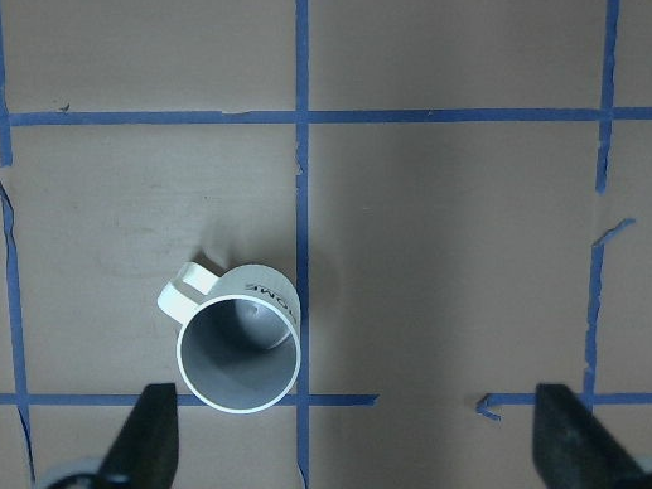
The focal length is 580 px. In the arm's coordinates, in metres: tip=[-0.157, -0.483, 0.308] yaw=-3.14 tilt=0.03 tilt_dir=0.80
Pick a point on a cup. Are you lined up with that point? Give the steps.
Cup: at (240, 315)
Spot straight below the gripper: (329, 210)
Error right in the picture ~ -0.074 m
Error up in the picture ~ -0.088 m
Picture right, in the arm's axes = (cos(yaw), sin(yaw)) = (cos(-3.14), sin(-3.14)) = (-1.000, -0.002)
Picture up, in the arm's axes = (-sin(yaw), cos(yaw)) = (0.002, -1.000)
Move = error right * picture right + error up * picture up = -0.074 * (-1.000, -0.002) + (-0.088) * (0.002, -1.000) = (0.074, 0.088) m
Target = tip + move = (-0.157, -0.483) + (0.074, 0.088) = (-0.083, -0.395) m
Length of the move = sqrt(0.074**2 + 0.088**2) = 0.115 m
Lined up (within 0.02 m)? 0.115 >= 0.02, so no
